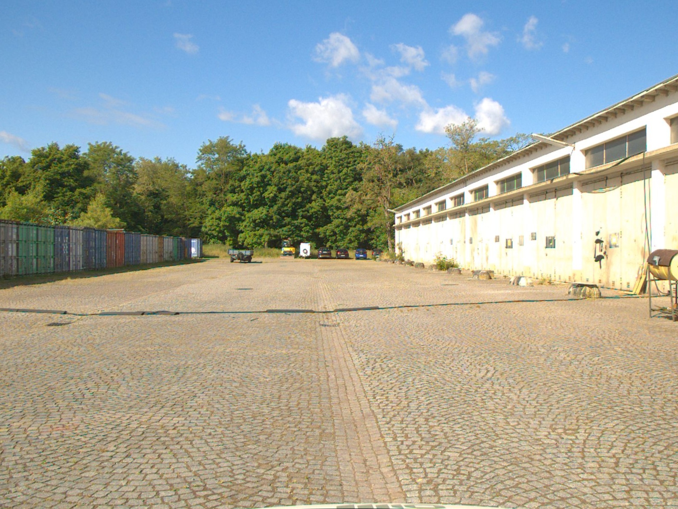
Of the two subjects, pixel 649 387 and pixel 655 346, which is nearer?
pixel 649 387

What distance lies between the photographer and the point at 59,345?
1130 centimetres

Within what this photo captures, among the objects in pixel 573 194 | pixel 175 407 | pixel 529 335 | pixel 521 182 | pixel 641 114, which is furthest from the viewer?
pixel 521 182

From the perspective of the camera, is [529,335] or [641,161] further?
[641,161]

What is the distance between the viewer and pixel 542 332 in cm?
1180

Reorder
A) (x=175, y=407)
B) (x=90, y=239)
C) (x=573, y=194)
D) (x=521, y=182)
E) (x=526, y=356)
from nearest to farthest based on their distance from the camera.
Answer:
(x=175, y=407)
(x=526, y=356)
(x=573, y=194)
(x=521, y=182)
(x=90, y=239)

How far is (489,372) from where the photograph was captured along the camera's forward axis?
8.46m

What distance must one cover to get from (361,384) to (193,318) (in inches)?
323

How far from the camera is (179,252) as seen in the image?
247 feet

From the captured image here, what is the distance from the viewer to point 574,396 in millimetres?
6969

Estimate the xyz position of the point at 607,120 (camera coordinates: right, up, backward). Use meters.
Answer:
(9.00, 4.28, -22.69)

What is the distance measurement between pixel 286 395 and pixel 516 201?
27.9 meters

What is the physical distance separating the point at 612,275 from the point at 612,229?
4.82 ft

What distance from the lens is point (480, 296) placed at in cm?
1982

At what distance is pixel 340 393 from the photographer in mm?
7488

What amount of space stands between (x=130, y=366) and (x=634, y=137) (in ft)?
58.1

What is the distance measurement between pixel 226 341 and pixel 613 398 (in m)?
6.78

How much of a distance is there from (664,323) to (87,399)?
10.1 metres

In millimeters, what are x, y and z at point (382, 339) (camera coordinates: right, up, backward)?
(764, -1410, -11995)

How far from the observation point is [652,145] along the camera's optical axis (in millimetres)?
19742

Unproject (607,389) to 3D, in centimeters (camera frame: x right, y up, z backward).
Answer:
(283, -136, -715)

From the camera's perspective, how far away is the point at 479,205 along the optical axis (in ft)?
135

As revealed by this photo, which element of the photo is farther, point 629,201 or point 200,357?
point 629,201
